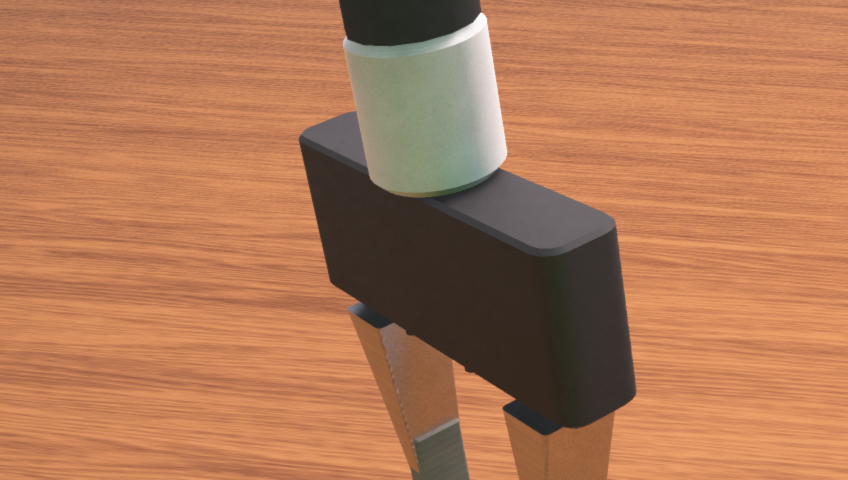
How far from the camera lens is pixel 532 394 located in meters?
0.423

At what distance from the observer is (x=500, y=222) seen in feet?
1.349

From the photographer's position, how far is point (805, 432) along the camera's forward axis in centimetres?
123.5

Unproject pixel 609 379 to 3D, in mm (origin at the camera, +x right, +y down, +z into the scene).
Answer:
(52, 39, 415)

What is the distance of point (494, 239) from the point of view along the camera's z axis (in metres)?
0.408

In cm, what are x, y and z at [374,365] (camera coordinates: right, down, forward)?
(-1.7, 4.4, 51.8)

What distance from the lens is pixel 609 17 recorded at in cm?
231.0

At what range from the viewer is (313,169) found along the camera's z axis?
0.495m

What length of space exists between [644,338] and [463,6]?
997 millimetres

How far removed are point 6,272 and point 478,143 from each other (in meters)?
1.162

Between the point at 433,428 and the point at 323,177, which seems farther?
the point at 433,428

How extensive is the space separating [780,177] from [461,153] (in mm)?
1366

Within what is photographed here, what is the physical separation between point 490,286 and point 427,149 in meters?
0.043

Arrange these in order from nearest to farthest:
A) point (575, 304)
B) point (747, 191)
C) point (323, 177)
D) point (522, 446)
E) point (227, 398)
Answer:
point (575, 304) < point (522, 446) < point (323, 177) < point (227, 398) < point (747, 191)

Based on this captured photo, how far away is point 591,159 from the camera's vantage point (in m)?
1.780

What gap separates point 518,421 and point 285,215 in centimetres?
121.0

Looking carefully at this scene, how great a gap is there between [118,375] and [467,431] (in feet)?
1.054

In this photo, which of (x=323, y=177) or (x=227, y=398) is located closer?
(x=323, y=177)

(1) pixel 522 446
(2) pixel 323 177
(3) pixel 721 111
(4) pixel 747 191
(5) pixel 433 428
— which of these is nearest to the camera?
(1) pixel 522 446

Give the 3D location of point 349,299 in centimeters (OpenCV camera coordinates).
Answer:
(-7.3, 5.8, 145.0)

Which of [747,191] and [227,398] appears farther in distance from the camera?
[747,191]

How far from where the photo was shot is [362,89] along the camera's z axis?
0.425 m

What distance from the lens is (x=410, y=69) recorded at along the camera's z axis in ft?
1.358
